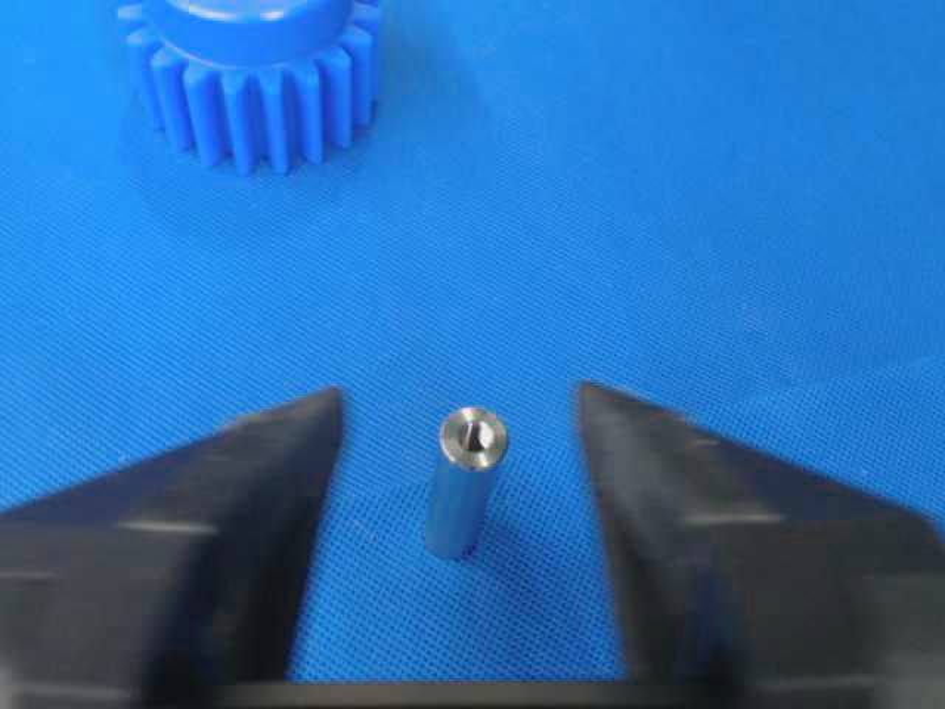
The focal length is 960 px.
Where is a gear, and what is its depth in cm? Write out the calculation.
Pixel: (247, 80)
Edges: (136, 87), (378, 87)
Apparent size = 378 - 136 = 242 px
True size ≈ 6.1 cm
Distance from the camera = focal length · true size / apparent size = 960 · 6.1 / 242 = 24.2 cm
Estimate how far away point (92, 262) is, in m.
0.229
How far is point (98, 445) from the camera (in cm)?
20.3
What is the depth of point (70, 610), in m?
0.073
